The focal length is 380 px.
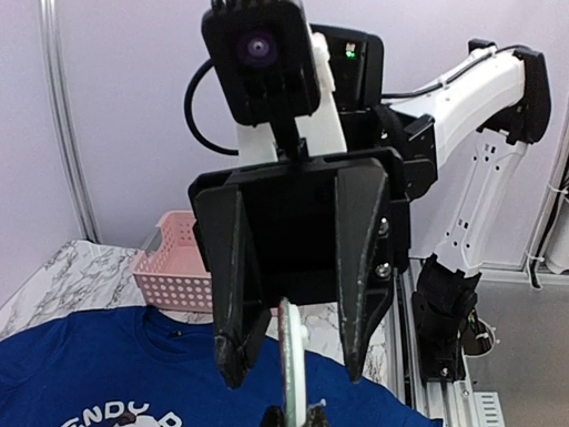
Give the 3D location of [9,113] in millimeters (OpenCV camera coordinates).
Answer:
(-536, -199, 588)

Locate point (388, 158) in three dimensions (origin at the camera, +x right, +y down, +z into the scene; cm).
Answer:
(4.7, -2.5, 16.6)

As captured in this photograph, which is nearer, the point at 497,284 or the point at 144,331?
the point at 144,331

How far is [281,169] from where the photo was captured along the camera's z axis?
0.16 meters

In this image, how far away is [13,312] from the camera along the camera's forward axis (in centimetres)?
57.4

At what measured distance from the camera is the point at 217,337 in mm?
109

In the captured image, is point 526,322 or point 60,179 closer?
point 526,322

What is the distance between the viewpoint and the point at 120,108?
2.346 feet

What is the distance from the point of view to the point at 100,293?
63.8cm

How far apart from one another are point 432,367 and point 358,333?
475mm

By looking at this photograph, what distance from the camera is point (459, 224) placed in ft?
1.51

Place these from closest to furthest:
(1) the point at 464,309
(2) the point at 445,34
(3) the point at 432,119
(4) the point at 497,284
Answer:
(3) the point at 432,119
(1) the point at 464,309
(2) the point at 445,34
(4) the point at 497,284

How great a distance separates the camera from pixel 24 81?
0.62 metres

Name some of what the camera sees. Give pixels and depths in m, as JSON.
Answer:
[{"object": "brooch", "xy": [292, 367], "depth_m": 0.079}]

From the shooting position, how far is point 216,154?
2.380ft

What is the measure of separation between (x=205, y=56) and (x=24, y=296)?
0.58 metres

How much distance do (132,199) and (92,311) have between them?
0.30m

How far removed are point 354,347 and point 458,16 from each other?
2.027 feet
